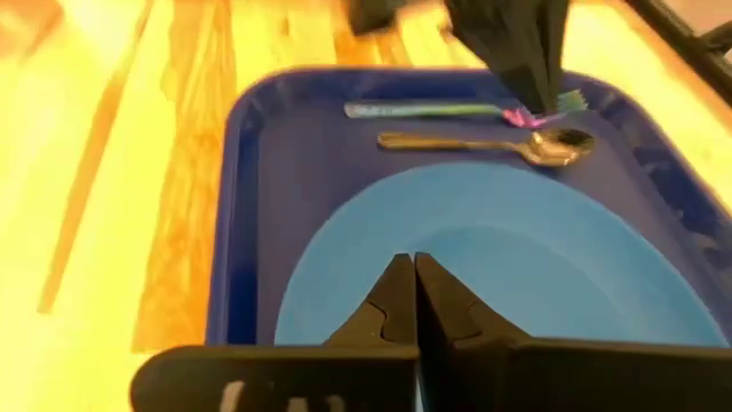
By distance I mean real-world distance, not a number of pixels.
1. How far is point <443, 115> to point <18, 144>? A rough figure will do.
approx. 32 cm
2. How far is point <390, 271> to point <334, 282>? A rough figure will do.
approx. 14 cm
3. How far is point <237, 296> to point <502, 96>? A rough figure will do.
approx. 29 cm
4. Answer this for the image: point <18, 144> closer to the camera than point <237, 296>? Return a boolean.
false
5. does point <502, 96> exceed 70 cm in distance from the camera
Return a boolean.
false
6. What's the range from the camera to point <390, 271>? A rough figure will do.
approx. 9 cm
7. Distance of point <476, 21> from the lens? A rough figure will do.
approx. 21 cm
